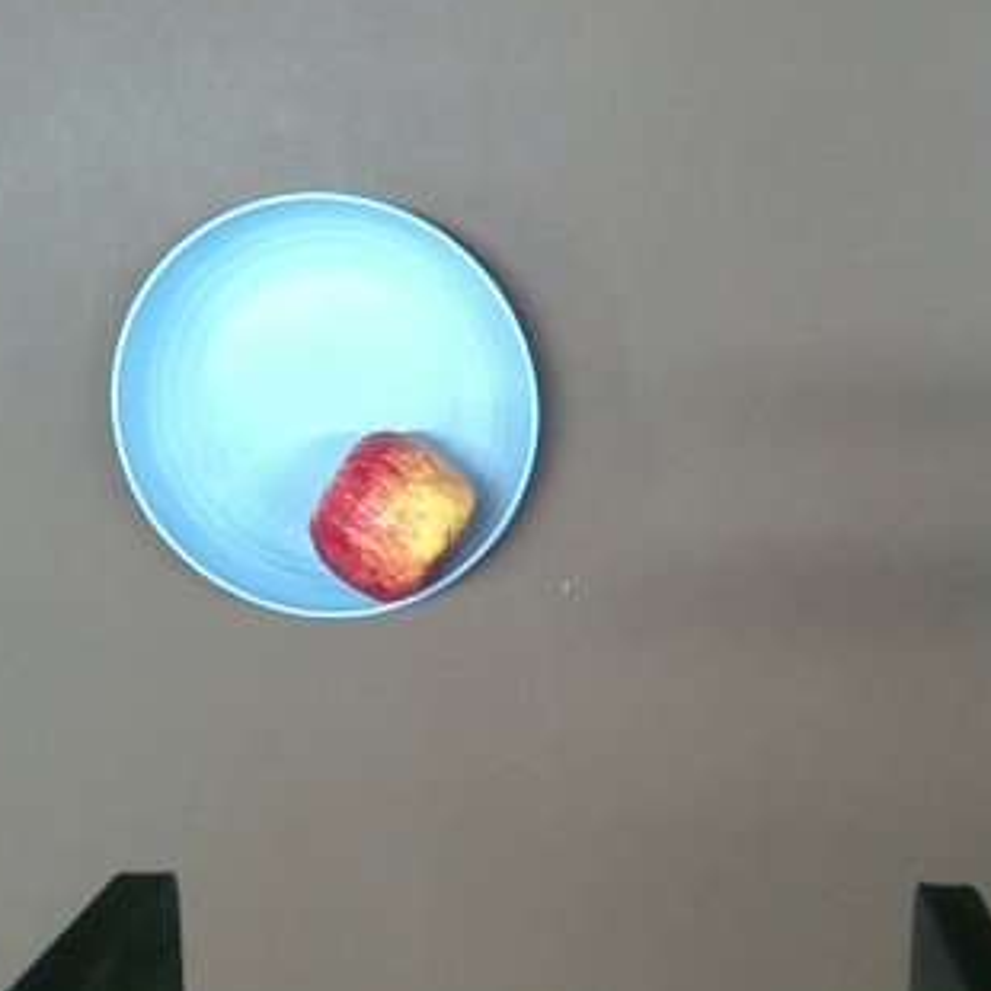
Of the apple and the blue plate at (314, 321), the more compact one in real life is the apple.
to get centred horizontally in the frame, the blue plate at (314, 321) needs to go right.
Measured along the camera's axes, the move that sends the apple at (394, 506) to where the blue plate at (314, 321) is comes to 2 inches left, 3 inches up and 2 inches forward.
